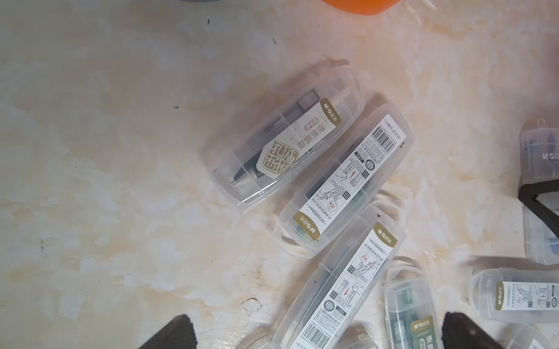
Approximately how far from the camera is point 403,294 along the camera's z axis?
203 mm

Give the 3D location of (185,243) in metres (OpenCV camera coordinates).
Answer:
(-0.067, 0.048, 0.203)

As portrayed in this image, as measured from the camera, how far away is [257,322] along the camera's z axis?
206 millimetres

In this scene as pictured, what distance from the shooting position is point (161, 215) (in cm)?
20.2

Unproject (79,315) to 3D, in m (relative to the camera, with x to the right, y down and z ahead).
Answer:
(-0.131, 0.089, 0.194)

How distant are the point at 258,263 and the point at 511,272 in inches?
9.30

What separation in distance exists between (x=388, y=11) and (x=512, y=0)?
0.479 feet

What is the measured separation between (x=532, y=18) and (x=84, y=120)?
1.367 feet

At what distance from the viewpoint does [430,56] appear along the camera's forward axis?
23.3 centimetres

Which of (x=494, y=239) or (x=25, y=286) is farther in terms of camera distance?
(x=494, y=239)

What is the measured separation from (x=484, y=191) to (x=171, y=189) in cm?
27.9

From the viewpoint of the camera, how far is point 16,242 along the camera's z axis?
0.633ft

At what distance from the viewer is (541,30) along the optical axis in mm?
250

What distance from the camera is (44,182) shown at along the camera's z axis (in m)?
0.20

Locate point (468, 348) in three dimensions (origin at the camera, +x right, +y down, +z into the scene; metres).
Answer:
(0.060, 0.052, 0.075)

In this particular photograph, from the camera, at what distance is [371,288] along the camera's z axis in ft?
0.66

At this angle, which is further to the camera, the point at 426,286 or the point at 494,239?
the point at 494,239

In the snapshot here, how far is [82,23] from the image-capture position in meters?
0.20

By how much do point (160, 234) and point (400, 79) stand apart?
22.9cm

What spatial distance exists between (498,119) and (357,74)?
156 millimetres

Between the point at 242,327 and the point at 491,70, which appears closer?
the point at 242,327
